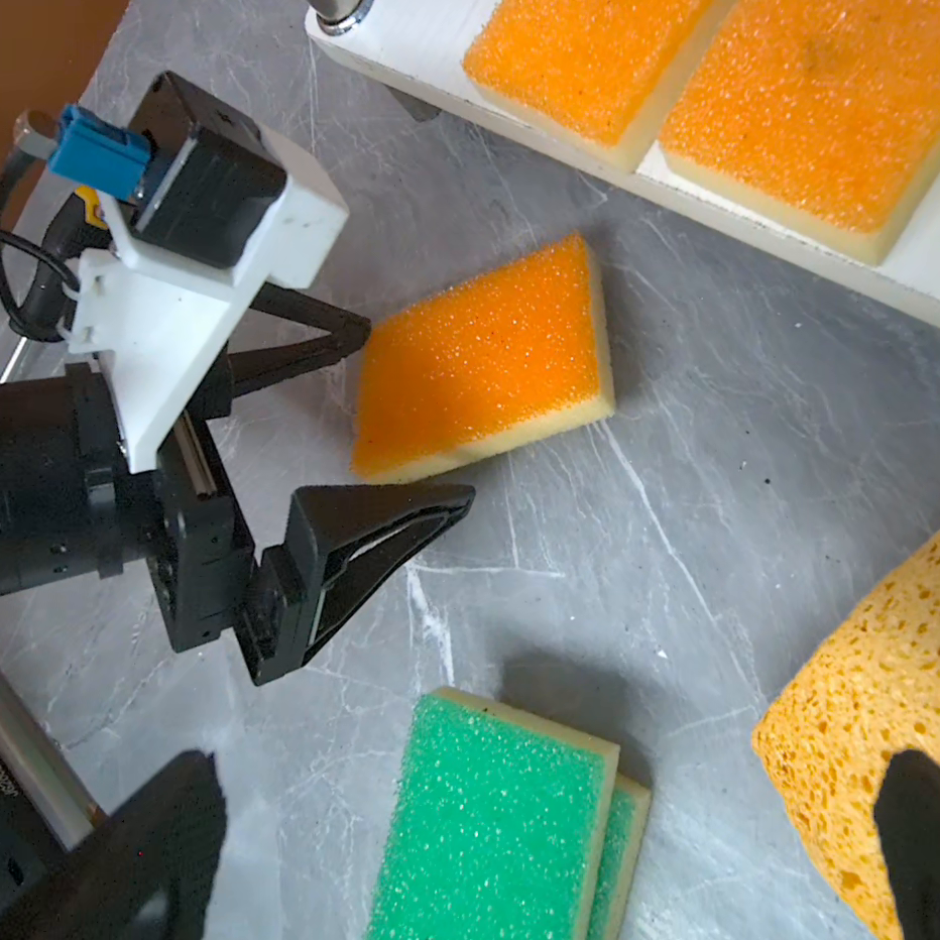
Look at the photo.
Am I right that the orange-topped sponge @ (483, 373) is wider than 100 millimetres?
No
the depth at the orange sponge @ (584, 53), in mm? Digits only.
213
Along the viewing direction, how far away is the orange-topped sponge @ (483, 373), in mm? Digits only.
274
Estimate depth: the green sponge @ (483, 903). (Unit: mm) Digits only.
206
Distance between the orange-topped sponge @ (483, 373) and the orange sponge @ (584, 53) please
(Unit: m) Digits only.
0.12
